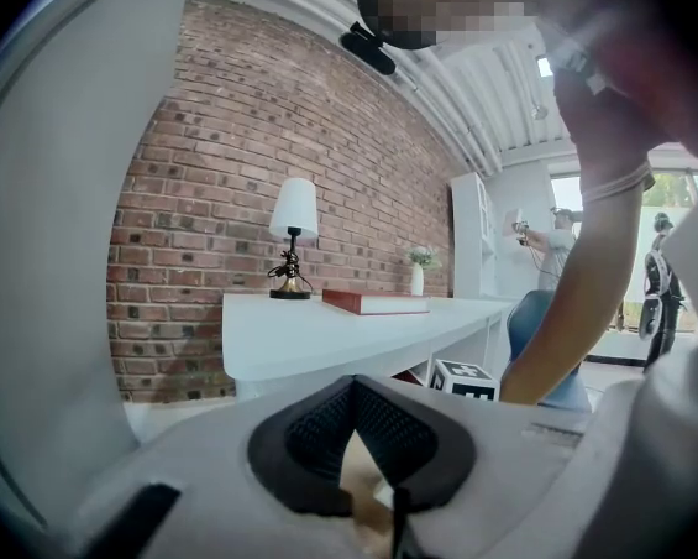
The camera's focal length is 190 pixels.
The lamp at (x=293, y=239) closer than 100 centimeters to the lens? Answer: yes
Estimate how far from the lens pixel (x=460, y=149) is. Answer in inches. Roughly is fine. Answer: 78
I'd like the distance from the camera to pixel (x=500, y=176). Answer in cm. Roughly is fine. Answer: 221
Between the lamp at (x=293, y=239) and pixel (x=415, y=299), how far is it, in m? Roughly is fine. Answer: 0.43
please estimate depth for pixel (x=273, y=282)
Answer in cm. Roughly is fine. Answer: 71
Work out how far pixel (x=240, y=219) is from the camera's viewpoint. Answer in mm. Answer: 628
